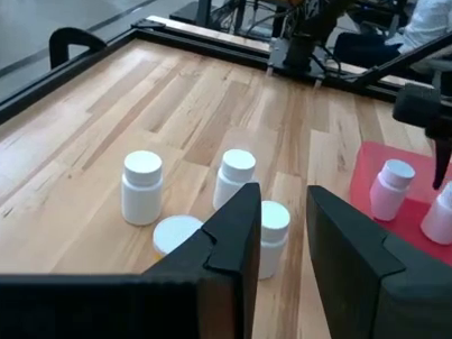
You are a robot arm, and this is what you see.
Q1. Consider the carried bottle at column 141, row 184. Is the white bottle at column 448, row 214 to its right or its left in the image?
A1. right

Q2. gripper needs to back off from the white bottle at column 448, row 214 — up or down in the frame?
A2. up

